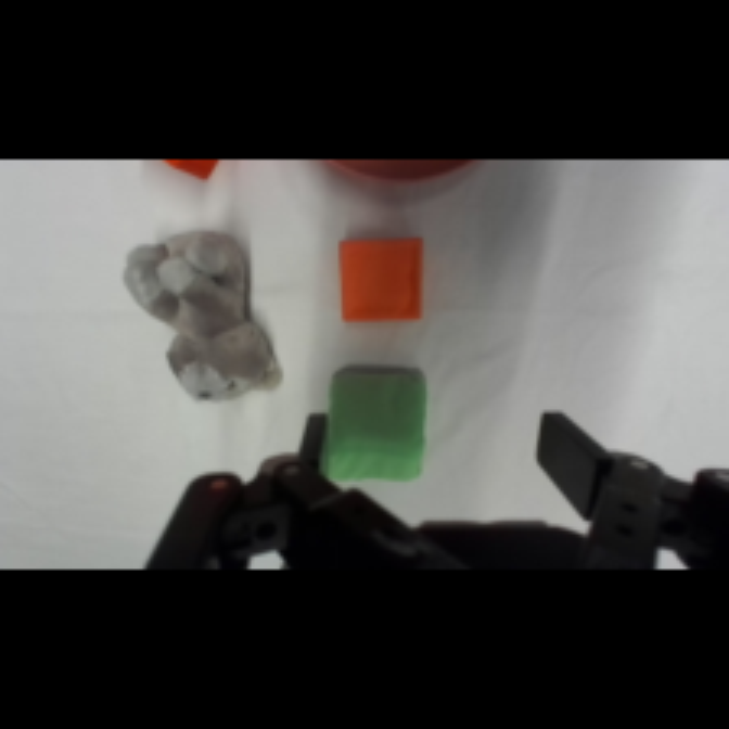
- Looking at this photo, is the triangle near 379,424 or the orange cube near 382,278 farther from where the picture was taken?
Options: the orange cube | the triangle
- the triangle
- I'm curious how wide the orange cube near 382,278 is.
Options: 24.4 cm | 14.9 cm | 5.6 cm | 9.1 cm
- 5.6 cm
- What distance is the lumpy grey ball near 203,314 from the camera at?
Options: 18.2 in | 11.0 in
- 11.0 in
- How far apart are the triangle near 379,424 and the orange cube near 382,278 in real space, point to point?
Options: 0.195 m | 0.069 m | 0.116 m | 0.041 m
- 0.116 m
